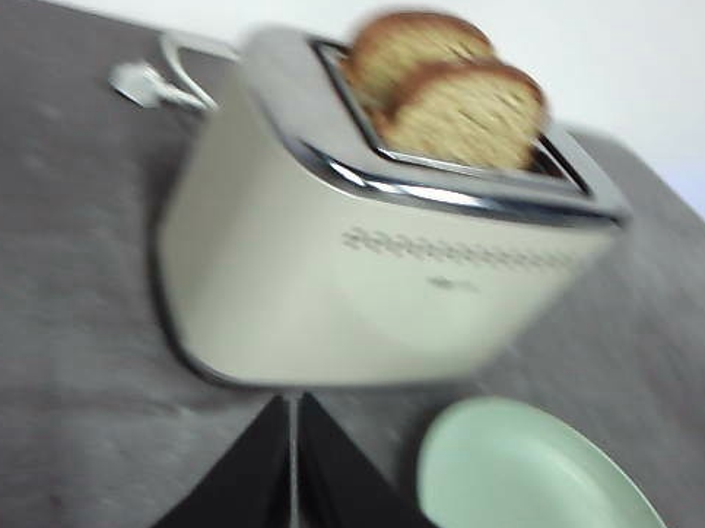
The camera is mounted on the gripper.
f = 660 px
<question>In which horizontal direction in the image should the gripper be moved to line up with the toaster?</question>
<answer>Right</answer>
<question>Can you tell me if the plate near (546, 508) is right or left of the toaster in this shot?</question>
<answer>Right</answer>
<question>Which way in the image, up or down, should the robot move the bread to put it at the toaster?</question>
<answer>Down</answer>
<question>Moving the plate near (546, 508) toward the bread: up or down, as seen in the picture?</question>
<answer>Up</answer>
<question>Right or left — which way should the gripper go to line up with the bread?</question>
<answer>Right</answer>
